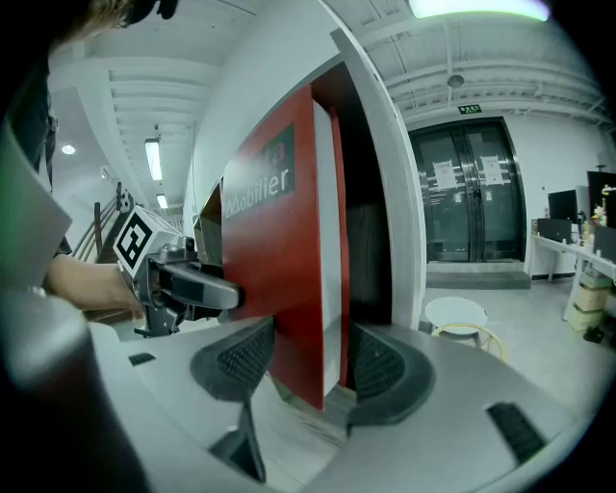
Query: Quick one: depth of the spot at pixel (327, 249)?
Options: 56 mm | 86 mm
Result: 86 mm
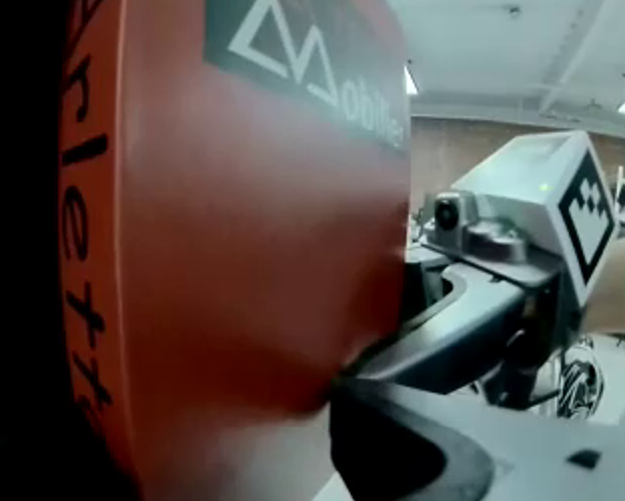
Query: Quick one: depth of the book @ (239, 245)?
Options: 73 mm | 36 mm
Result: 73 mm
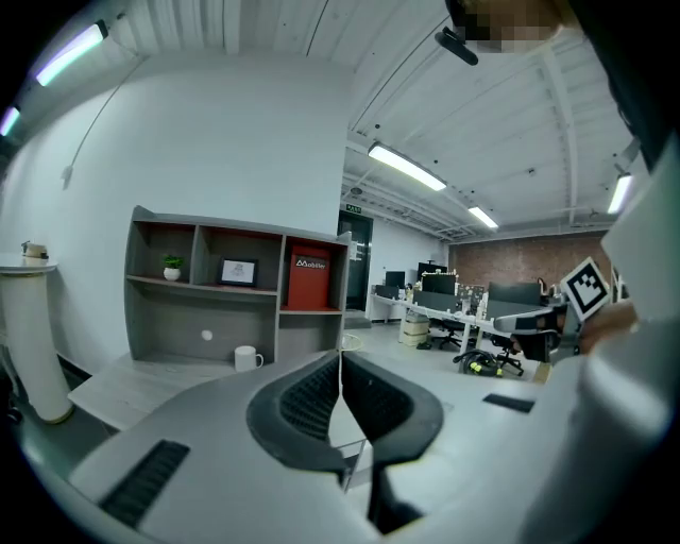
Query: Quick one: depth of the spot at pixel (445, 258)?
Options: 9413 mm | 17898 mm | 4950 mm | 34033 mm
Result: 4950 mm
